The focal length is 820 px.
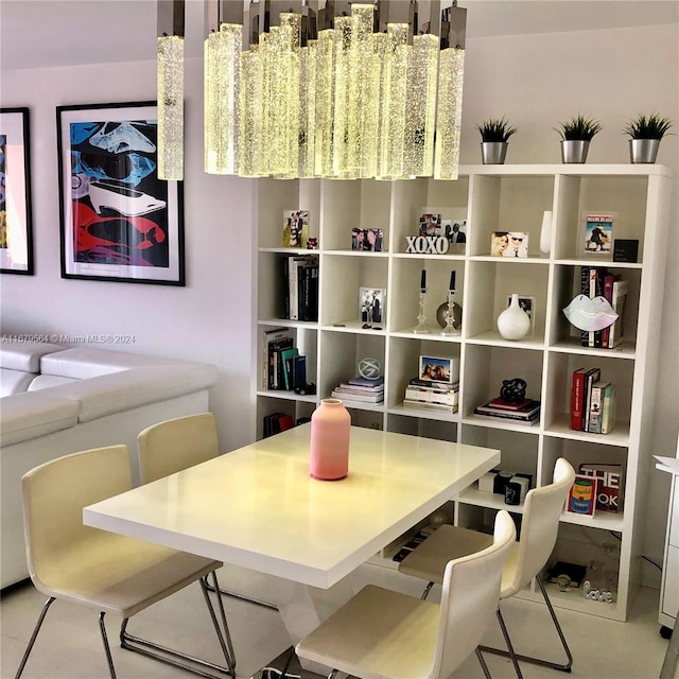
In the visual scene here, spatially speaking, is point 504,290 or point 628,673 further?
point 504,290

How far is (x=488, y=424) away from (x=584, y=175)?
43.2 inches

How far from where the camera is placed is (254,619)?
126 inches

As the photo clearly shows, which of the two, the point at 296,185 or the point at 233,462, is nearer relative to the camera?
the point at 233,462

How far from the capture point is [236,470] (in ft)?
9.02

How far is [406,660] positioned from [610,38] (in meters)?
2.61

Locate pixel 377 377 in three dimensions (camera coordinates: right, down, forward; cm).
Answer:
(18, 18, 384)

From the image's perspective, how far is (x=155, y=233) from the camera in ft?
15.1

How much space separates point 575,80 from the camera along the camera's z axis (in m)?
3.47

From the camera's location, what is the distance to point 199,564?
269 centimetres

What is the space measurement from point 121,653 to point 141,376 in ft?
4.28

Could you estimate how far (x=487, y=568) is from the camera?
2025 mm

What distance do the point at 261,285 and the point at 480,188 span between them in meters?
1.13

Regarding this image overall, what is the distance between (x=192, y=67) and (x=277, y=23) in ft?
8.07

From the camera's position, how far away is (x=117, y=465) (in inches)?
110

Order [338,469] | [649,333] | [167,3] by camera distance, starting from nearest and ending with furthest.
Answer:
[167,3] < [338,469] < [649,333]

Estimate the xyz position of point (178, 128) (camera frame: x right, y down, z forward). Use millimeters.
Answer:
(-399, -523, 2033)

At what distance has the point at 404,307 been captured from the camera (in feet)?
12.3

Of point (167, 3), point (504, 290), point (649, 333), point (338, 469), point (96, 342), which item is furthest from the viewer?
point (96, 342)

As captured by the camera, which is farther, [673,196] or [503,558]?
[673,196]

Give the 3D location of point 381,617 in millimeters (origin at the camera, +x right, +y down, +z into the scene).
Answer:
(121, 801, 2355)

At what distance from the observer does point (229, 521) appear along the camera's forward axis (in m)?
2.29

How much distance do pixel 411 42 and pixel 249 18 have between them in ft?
1.38
